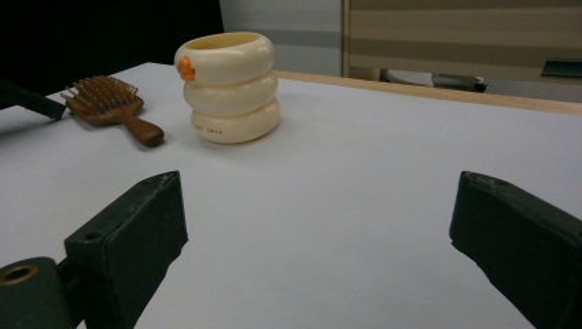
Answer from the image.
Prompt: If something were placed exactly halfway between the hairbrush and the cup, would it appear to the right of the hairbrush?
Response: Yes

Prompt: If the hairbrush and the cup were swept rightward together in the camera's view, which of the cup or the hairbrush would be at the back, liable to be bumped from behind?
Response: The hairbrush

